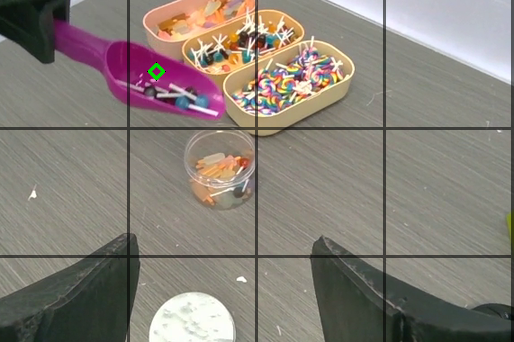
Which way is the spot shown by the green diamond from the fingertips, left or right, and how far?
left 0.070 m
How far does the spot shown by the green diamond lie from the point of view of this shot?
roughly 0.377 m
